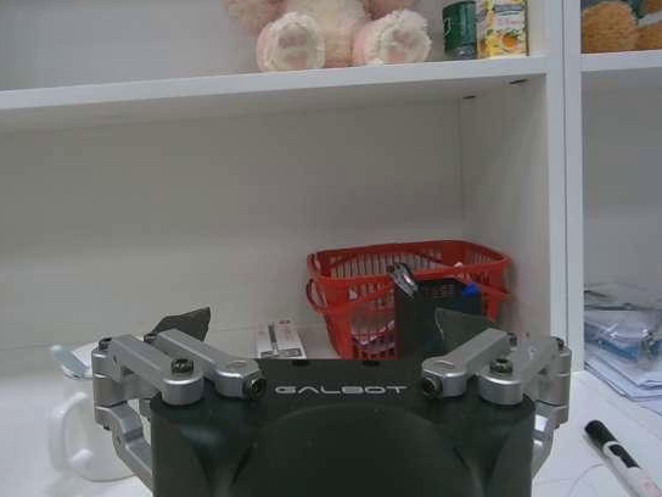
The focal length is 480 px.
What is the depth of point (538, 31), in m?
0.502
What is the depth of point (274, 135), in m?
0.719
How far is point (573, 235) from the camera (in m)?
0.511
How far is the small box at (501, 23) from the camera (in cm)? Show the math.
Real span ≈ 5.1 cm
Edge pixels: (477, 23), (526, 23)
Span in the image = 526 - 477 = 49 px
Distance = focal length * real span / span in the image = 480 * 5.1 / 49 = 50.0 cm
